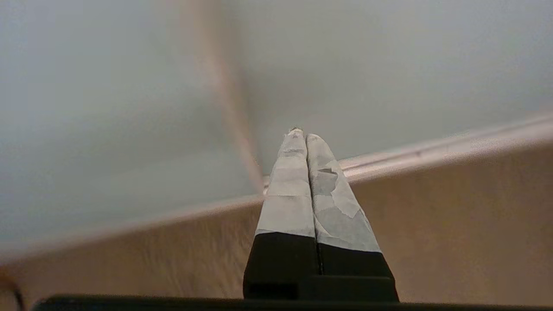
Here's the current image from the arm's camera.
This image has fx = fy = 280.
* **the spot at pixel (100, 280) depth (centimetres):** 74
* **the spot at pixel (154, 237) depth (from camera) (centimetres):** 78
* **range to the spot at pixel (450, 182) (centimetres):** 88
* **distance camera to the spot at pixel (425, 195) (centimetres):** 86
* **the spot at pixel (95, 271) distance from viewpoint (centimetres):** 75
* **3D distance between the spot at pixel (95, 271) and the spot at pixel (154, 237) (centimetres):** 17
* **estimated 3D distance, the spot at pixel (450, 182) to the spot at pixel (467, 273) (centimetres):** 27
